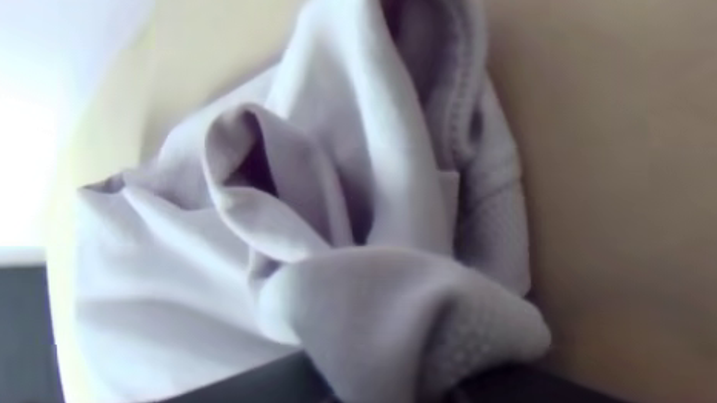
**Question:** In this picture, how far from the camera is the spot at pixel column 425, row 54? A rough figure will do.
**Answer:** 10 centimeters.

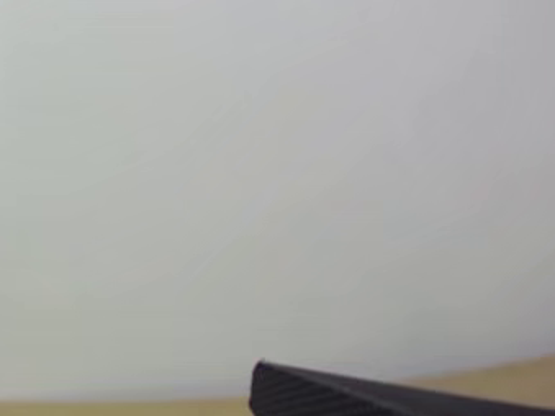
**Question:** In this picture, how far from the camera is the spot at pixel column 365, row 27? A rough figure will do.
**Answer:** 58 centimeters.

